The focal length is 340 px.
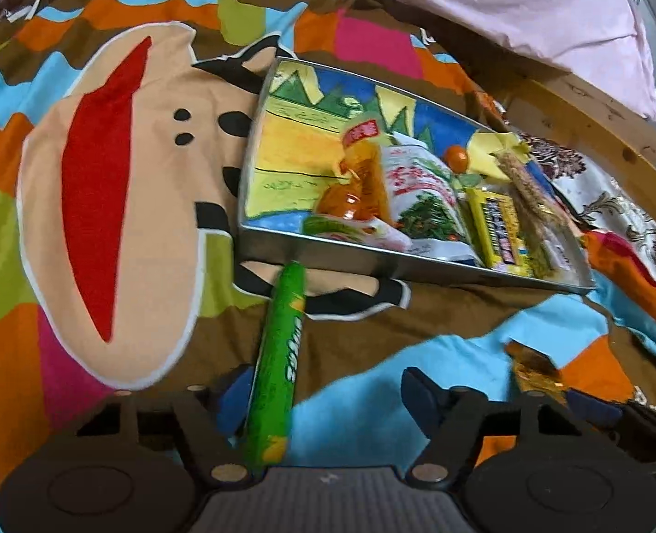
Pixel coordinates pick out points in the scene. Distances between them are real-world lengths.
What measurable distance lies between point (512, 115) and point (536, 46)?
18.7 cm

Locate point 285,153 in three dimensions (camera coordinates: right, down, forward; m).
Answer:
(-0.037, -0.098, 0.283)

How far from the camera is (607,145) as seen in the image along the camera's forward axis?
1.436 ft

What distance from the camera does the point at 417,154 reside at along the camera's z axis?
1.020ft

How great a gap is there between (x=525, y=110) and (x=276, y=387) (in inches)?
30.03

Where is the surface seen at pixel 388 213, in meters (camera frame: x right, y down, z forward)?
(0.042, -0.037, 0.234)

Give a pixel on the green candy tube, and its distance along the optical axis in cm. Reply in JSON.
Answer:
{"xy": [277, 367], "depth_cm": 14.6}

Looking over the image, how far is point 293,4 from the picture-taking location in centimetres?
34.8

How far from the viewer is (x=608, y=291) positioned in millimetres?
307

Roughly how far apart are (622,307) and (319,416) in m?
0.377

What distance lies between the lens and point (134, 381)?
0.126 metres

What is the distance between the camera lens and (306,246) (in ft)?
0.671

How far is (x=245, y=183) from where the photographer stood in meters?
0.216

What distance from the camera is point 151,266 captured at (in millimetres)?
167

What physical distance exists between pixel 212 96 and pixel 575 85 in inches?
27.41

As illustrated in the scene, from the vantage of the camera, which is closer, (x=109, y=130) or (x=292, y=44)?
(x=109, y=130)

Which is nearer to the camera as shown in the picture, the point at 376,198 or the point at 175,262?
the point at 175,262

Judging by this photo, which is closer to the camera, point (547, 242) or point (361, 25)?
point (547, 242)
